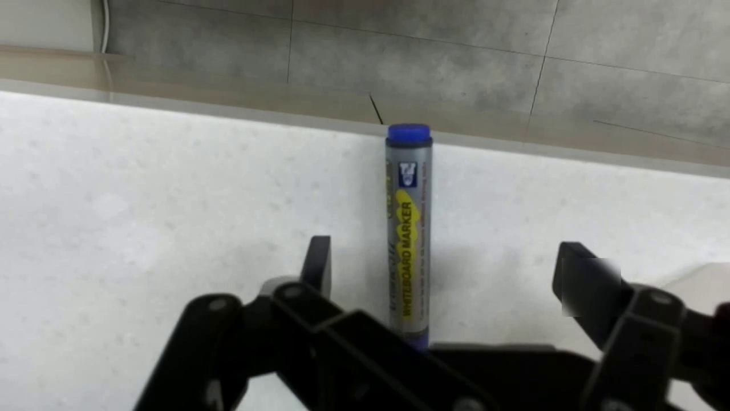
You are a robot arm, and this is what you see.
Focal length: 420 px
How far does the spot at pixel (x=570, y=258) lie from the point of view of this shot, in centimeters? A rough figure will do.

I'd estimate 15 centimeters.

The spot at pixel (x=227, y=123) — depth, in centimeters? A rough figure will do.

17 centimeters, roughly.

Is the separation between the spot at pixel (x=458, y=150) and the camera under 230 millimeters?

yes

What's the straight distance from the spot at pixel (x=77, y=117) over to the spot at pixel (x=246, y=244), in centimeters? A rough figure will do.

Approximately 8 centimeters.

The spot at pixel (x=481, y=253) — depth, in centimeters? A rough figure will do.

Close to 19 centimeters.

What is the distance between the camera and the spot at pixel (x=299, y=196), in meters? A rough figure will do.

About 0.18 meters.

